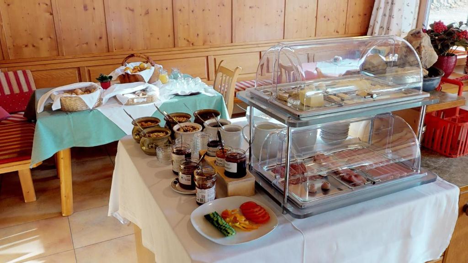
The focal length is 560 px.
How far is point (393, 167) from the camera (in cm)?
196.0
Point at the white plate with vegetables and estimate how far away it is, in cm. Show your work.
Position in the image: (234, 220)
Endpoints: (191, 220), (277, 219)
Size in the image = sqrt((277 - 191)^2 + (220 - 219)^2) = 86 px
Actual size ≈ 26.3 cm
Distance = focal length * actual size / size in the image = 560 * 26.3 / 86 = 171.3 cm
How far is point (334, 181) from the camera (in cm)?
187.6
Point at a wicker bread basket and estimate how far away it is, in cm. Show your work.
Position in the image: (77, 102)
Endpoints: (60, 105), (101, 100)
Size in the image = sqrt((101 - 60)^2 + (105 - 100)^2) = 41 px
Actual size ≈ 21.7 cm
Distance = focal length * actual size / size in the image = 560 * 21.7 / 41 = 296.4 cm
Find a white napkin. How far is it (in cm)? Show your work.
Position in the image: (69, 87)
Endpoints: (37, 101), (102, 89)
Size in the image = sqrt((102 - 37)^2 + (101 - 89)^2) = 66 px
Actual size ≈ 35.1 cm
Distance = focal length * actual size / size in the image = 560 * 35.1 / 66 = 297.8 cm
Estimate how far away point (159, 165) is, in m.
2.10
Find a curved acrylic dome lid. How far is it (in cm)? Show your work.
Position in the image: (341, 62)
Endpoints: (258, 65), (420, 60)
Size in the image = sqrt((420 - 258)^2 + (65 - 60)^2) = 162 px
Actual size ≈ 59.6 cm
Distance = focal length * actual size / size in the image = 560 * 59.6 / 162 = 206.0 cm
